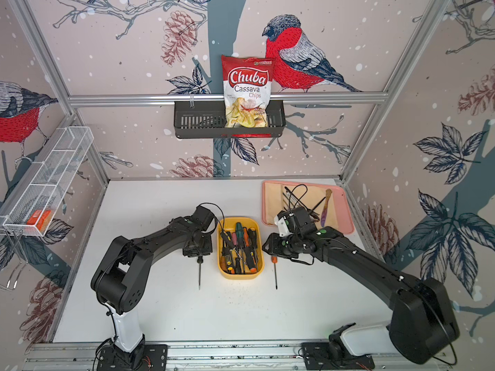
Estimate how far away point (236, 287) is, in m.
0.893
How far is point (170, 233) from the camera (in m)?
0.623
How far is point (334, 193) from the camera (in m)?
1.163
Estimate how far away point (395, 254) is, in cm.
94.9
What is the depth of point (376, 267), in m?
0.501
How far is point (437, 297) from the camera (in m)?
0.431
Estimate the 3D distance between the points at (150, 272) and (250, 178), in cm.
85.2
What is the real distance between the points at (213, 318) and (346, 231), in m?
0.637
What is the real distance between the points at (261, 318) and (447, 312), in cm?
50.0
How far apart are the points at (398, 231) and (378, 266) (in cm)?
55.5
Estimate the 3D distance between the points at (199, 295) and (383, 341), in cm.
53.4
